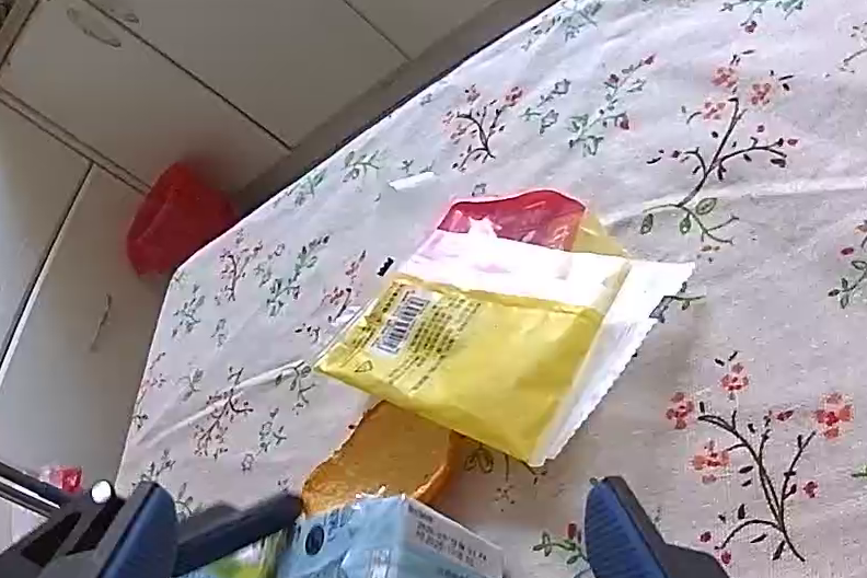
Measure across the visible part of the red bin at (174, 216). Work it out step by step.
Real size ≈ 26.9 cm
Opposite edges: (126, 255), (218, 181)
Apparent size = √((218 − 126)² + (255 − 181)²) = 118 px
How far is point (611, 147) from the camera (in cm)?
24.4
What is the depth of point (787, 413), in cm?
15.0
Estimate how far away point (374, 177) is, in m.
0.369
